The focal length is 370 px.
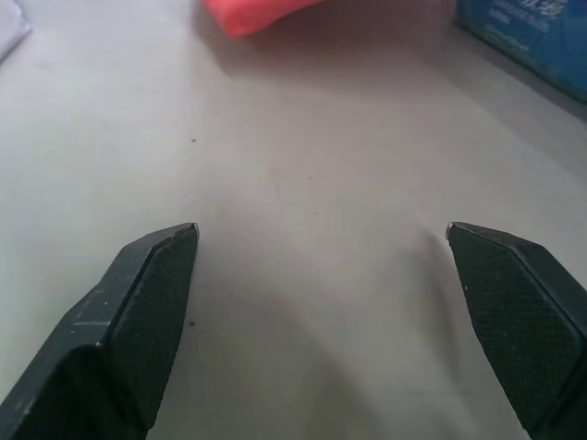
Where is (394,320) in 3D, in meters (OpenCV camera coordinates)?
(0.027, 0.027, 0.097)

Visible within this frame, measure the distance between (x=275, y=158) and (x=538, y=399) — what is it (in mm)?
92

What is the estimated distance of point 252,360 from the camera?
8.9cm

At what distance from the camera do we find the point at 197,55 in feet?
0.47

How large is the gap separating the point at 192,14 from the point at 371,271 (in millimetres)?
136

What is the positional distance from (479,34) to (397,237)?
130mm

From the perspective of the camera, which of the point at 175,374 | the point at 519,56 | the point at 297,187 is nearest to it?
the point at 175,374

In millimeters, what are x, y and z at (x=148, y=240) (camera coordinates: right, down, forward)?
(-32, 5, 79)

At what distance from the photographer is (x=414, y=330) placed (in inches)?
3.77

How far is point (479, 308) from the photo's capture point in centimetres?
8.3

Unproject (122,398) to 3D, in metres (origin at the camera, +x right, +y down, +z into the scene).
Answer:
(-0.029, 0.030, 0.061)

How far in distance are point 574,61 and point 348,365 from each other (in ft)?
0.49

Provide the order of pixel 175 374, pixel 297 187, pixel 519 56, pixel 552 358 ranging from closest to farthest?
1. pixel 552 358
2. pixel 175 374
3. pixel 297 187
4. pixel 519 56

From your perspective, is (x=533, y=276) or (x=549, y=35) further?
(x=549, y=35)

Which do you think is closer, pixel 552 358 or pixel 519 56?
pixel 552 358

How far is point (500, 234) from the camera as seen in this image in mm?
84

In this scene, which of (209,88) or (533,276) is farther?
(209,88)

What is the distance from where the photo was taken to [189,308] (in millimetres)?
94

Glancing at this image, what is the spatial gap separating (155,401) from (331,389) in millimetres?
41

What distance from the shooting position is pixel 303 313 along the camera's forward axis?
96 millimetres

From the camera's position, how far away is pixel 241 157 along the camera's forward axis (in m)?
0.12

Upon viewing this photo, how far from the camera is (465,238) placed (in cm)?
9.0
